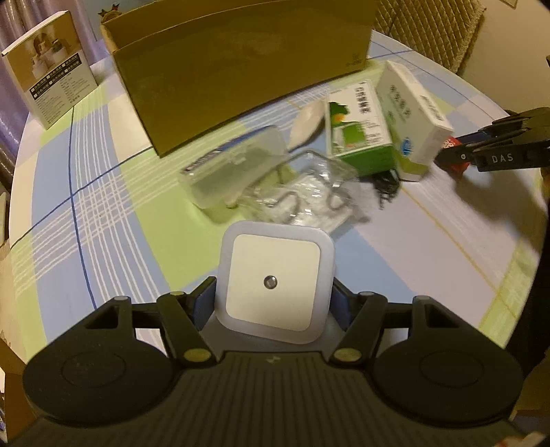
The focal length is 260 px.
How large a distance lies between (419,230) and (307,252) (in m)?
0.133

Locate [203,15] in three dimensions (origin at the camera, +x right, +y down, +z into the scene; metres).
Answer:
(-0.114, -0.333, 0.308)

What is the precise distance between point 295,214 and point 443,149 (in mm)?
175

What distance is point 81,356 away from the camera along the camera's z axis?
4.7cm

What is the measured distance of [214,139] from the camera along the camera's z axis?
26.2 cm

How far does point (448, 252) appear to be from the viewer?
0.605 feet

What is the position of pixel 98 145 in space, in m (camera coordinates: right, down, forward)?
(-0.227, -0.097, 0.268)

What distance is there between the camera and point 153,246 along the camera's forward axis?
0.651 ft

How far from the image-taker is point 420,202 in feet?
0.695

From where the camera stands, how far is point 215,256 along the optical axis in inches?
7.59

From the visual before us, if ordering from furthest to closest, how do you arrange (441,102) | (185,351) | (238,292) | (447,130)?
(441,102), (447,130), (238,292), (185,351)

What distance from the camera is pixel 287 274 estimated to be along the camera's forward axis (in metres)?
0.122

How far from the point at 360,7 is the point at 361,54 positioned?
0.273 feet

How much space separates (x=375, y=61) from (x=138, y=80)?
384mm

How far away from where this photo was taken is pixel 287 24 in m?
0.208

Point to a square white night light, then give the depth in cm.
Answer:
(275,280), 12.3 cm

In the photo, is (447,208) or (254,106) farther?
(254,106)

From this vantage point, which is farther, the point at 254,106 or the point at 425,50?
the point at 425,50
